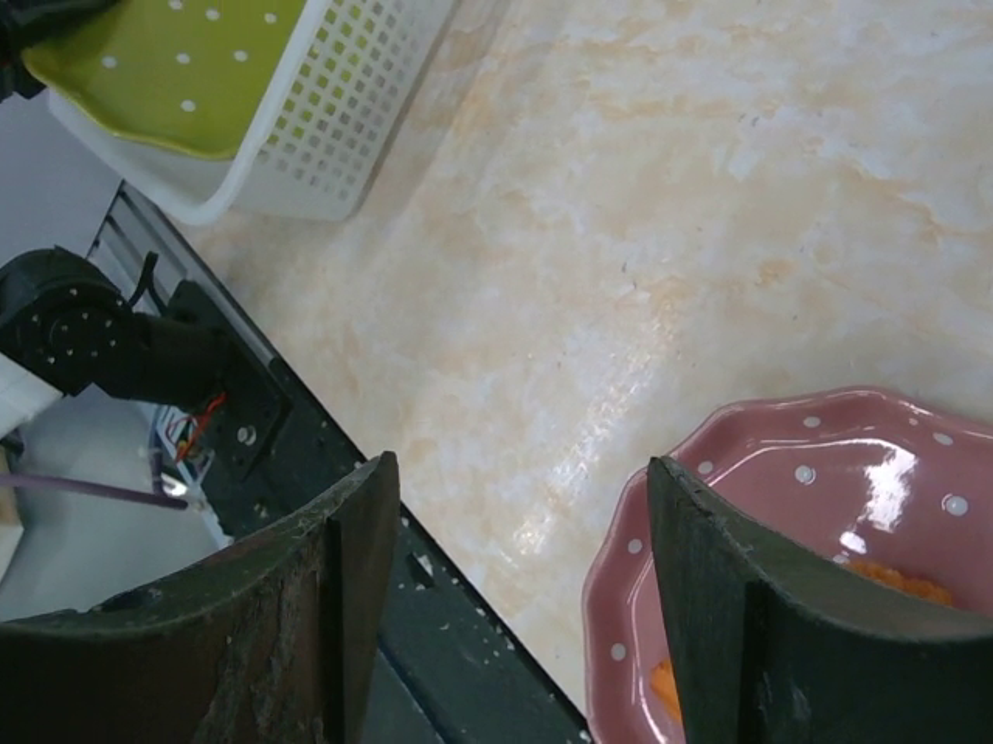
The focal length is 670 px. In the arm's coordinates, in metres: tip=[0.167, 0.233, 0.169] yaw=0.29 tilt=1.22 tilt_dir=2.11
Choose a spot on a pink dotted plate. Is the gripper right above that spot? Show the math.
Pink dotted plate: at (894, 484)
Going straight down, the gripper lands at: (743, 513)
Gap right in the picture ≈ 0.058 m
Gap up in the picture ≈ 0.007 m
Picture right, in the arm's axes = (cos(yaw), sin(yaw)) = (cos(0.29), sin(0.29)) = (0.958, 0.286)
Picture up, in the arm's axes = (-sin(yaw), cos(yaw)) = (-0.286, 0.958)
Move = gap right · picture right + gap up · picture up = 0.058 · (0.958, 0.286) + 0.007 · (-0.286, 0.958) = (0.054, 0.023) m
Target = tip + move = (0.167, 0.233) + (0.054, 0.023) = (0.221, 0.256) m
Length of the move = √(0.054² + 0.023²) = 0.059 m
Lined up (within 0.02 m)? 0.059 ≥ 0.02, so no
